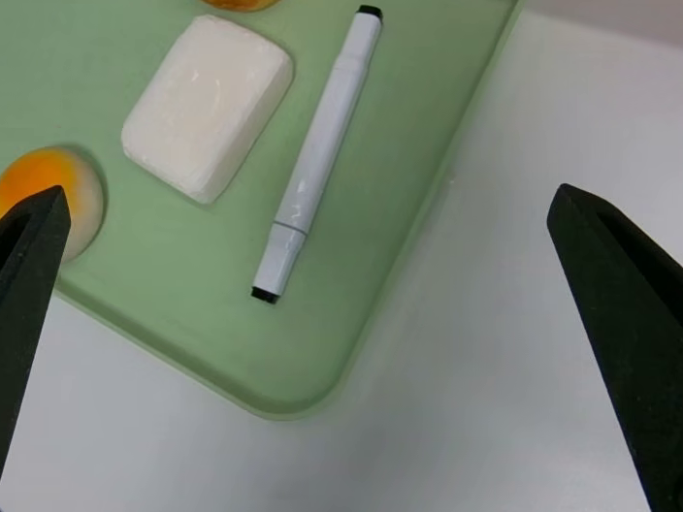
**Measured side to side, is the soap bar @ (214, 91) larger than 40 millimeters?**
yes

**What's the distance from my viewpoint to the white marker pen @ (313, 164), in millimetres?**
299 millimeters

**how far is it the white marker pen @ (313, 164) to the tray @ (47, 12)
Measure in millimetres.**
215 millimeters

